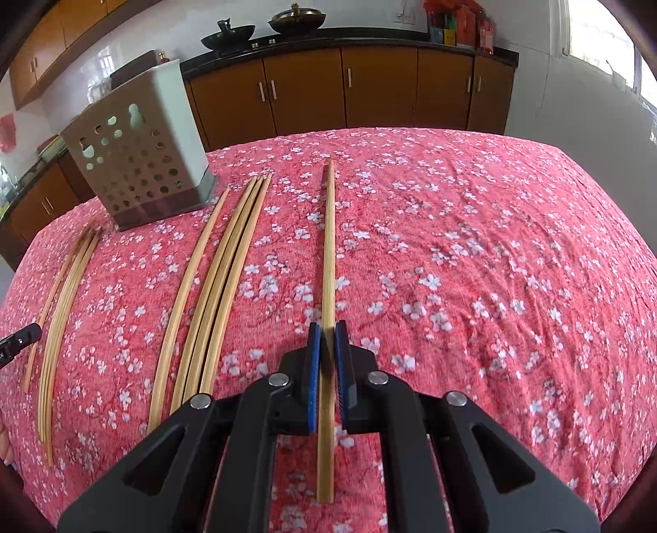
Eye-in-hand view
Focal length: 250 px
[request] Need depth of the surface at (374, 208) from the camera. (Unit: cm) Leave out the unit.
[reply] 19.6
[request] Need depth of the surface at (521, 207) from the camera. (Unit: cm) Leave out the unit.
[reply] 19.2
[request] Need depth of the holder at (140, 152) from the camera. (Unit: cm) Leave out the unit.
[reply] 15.8
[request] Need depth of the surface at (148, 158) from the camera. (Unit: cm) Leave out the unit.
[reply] 16.6
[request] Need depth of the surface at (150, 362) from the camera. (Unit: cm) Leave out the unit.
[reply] 12.3
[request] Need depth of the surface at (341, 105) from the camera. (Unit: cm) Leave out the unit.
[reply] 114.0
